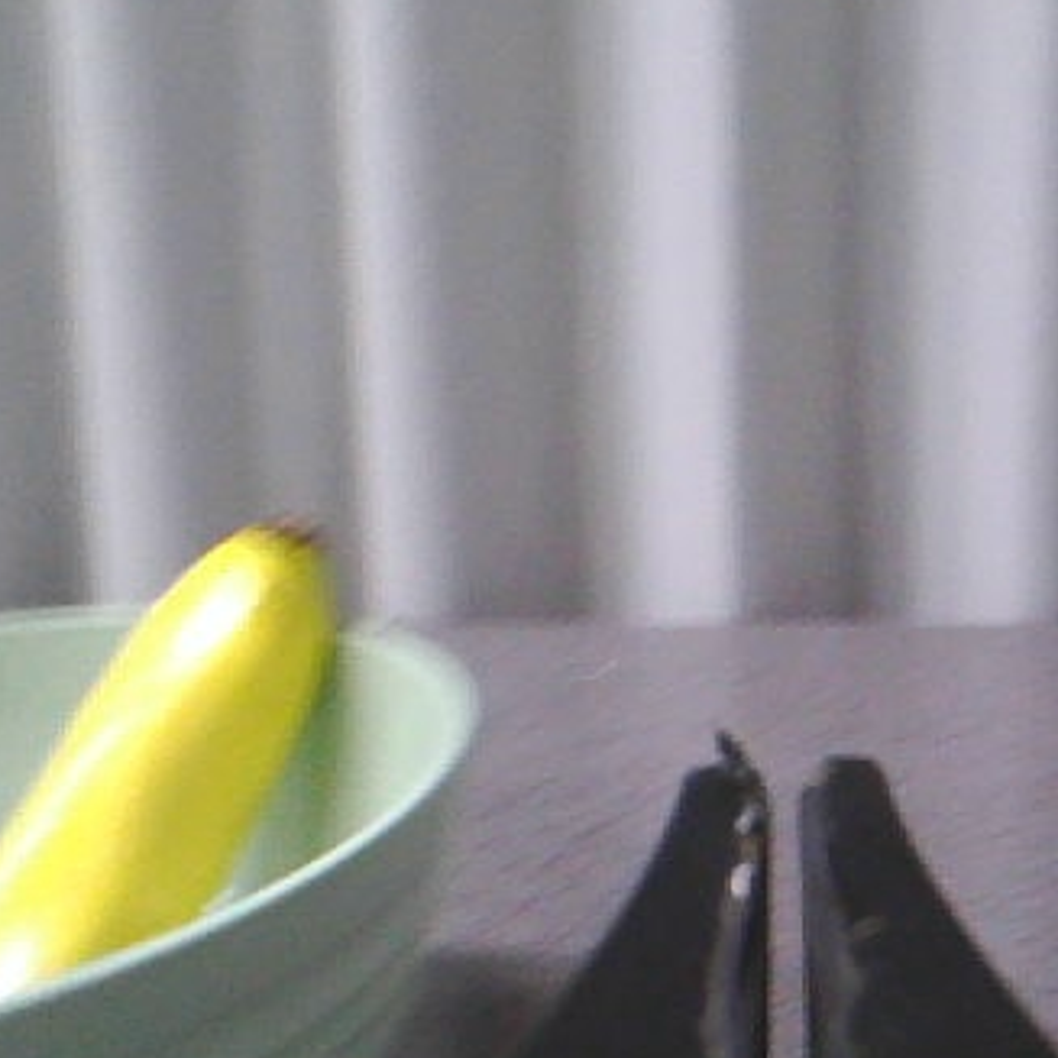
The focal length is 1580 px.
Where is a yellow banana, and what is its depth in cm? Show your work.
Location: (127, 829)
Edges: (49, 758), (223, 881)
Span in pixels = √((223 - 49)² + (881 - 758)²) = 213 px
True span ≈ 4.3 cm
Depth = focal length × true span / span in pixels = 1580 × 4.3 / 213 = 31.9 cm
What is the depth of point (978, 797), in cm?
48.8
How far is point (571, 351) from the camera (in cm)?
70.8
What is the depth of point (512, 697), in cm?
60.7
